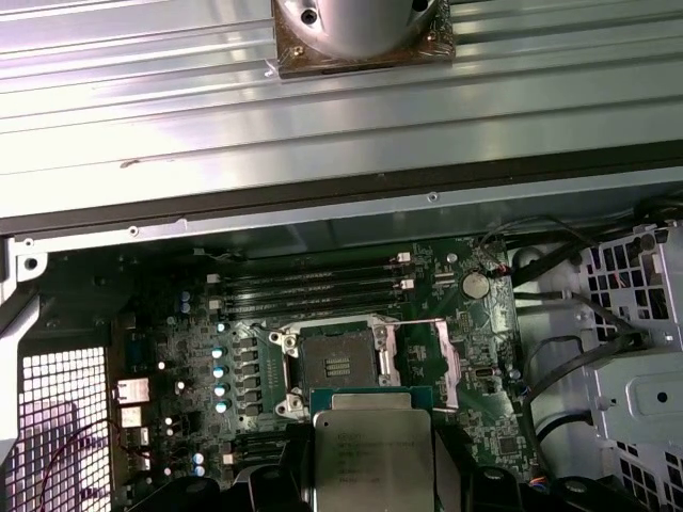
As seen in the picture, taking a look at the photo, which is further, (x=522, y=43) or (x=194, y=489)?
(x=522, y=43)

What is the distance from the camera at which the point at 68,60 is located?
39.1 cm

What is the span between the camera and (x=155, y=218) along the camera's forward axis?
0.630ft

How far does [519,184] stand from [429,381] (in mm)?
186

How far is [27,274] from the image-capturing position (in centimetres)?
19.4

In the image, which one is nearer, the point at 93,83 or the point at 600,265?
the point at 600,265

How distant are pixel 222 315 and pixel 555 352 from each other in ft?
0.869

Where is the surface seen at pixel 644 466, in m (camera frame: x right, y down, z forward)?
(0.211, 0.143, 0.291)

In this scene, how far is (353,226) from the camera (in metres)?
0.266

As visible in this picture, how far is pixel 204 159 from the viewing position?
37.9 cm

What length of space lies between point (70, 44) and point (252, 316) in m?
0.315

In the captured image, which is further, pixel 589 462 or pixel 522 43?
pixel 522 43

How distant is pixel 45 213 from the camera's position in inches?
7.64

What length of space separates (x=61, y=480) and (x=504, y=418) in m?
0.299

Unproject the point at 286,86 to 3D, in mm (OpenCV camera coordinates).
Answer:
(-50, -160, 383)

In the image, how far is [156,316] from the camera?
13.28 inches

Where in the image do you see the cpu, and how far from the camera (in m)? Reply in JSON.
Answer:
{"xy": [372, 459], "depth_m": 0.149}

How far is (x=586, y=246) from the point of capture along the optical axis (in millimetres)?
331
